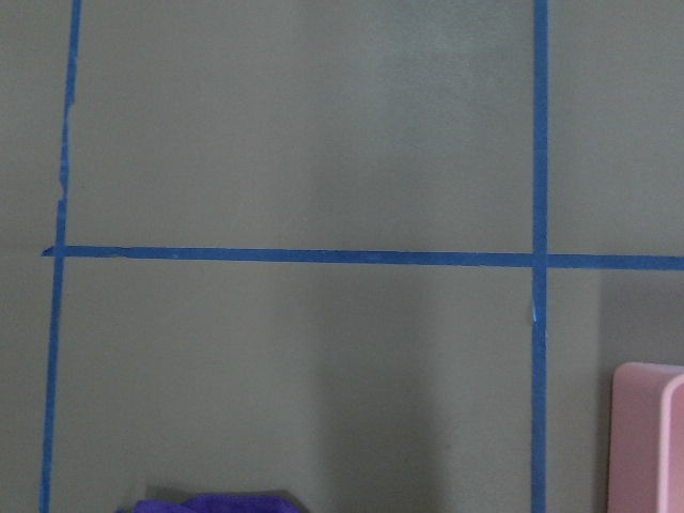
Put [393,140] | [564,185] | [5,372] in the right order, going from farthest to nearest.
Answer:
1. [5,372]
2. [393,140]
3. [564,185]

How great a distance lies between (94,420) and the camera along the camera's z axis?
42.6 cm

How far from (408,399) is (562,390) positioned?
0.110 metres

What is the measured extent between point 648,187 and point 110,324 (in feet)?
1.439

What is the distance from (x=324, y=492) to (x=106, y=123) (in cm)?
36.4

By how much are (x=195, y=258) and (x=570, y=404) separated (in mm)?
311

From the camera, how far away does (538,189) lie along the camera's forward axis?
0.365 meters

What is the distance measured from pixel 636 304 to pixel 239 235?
0.303m

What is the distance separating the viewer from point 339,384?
1.268 feet

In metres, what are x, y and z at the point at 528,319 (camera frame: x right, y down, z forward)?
(0.135, 0.047, 0.362)

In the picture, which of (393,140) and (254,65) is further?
(254,65)

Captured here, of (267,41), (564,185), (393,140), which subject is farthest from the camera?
(267,41)

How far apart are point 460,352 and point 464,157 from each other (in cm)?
14.7

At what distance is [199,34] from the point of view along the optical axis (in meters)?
0.426

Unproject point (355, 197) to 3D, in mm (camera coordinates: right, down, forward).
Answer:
(10, -46, 391)

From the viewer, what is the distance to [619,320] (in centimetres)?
35.0

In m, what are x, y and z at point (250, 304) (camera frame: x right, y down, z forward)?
(-0.076, 0.040, 0.404)

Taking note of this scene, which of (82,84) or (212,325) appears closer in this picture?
(212,325)

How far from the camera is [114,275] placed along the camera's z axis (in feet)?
1.408

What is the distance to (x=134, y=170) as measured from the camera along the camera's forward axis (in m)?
0.431

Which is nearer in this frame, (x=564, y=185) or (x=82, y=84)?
(x=564, y=185)

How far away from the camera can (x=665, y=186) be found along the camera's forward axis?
1.143 ft

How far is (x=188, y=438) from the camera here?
408mm
